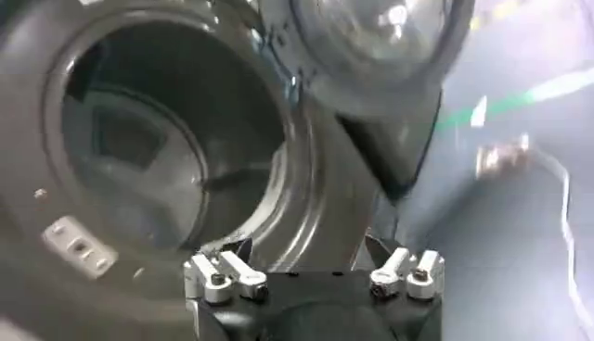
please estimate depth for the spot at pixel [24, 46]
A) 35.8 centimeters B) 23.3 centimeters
A) 35.8 centimeters

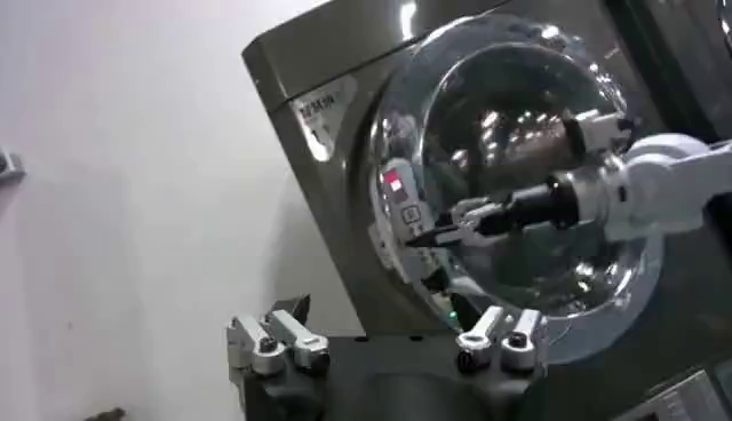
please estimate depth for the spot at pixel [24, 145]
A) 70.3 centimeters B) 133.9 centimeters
B) 133.9 centimeters

